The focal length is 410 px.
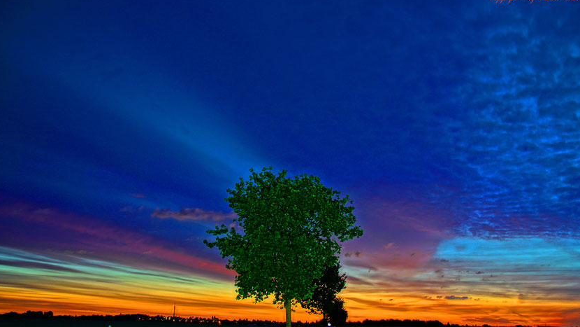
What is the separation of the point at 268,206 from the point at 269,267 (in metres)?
5.01

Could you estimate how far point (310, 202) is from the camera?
35526 millimetres

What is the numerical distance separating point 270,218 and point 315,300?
32.3 m

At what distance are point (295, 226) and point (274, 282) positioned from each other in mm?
4944

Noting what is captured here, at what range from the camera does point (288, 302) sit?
34.5m

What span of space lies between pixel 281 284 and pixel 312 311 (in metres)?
32.5

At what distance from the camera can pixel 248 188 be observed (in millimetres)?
36949

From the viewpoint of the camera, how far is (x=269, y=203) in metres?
34.9

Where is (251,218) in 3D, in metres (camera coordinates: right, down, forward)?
(-3.26, 4.73, 35.07)

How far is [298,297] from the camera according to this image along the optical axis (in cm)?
3364

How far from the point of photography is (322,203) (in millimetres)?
35931

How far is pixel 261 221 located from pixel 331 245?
22.1ft

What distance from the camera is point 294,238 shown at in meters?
34.2

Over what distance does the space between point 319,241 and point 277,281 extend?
199 inches

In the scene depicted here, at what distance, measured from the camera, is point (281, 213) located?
34215mm

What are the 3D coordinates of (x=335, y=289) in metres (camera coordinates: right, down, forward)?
(7.08, 19.86, 63.83)

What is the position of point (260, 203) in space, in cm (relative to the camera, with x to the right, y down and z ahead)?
(-252, 344, 3475)

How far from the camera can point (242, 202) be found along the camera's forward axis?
1426 inches
